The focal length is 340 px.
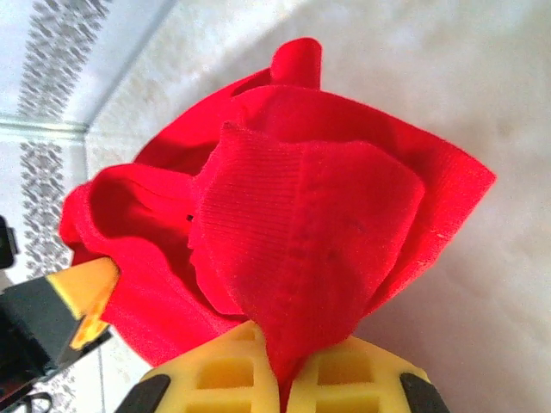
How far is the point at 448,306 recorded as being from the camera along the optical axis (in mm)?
147

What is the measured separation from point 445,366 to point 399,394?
0.372ft

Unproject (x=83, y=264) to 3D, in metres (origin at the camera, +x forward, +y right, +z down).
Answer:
(0.219, -0.125, 0.035)

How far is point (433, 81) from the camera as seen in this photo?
0.487ft

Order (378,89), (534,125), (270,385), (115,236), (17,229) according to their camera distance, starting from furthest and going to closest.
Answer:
(17,229), (115,236), (378,89), (534,125), (270,385)

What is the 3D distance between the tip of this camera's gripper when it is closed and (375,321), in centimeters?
9.9

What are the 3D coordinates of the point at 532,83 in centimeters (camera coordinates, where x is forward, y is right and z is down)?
(12.1, 9.3, -4.6)

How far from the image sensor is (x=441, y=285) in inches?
5.88

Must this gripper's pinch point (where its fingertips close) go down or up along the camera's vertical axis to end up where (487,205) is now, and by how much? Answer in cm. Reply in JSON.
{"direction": "up", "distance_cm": 3.7}

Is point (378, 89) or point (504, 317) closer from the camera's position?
point (504, 317)

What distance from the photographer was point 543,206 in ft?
0.395

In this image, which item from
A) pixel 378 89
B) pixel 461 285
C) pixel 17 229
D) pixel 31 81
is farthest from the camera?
pixel 17 229

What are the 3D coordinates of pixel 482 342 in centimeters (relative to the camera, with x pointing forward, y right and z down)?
(13.7, 8.5, 5.4)

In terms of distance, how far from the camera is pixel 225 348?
0.240 feet

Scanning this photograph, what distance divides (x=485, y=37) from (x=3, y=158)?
805mm

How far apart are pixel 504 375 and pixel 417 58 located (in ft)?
0.454

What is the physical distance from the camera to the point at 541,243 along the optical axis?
12.1 cm

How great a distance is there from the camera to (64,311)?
20.9 centimetres

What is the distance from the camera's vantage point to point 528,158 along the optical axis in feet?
0.404

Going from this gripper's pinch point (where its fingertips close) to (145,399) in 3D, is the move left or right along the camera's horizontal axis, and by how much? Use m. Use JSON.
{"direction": "left", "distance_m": 0.022}

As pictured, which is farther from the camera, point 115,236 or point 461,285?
point 115,236

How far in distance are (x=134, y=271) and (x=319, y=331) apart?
176 millimetres

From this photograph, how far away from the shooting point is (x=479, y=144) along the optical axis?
13.5 centimetres

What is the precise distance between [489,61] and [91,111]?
70.0cm

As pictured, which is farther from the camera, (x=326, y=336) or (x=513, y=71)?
(x=513, y=71)

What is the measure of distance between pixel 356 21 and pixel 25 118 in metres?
0.721

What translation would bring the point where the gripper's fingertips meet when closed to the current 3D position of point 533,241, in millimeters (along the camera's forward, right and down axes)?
(30, 94, -24)
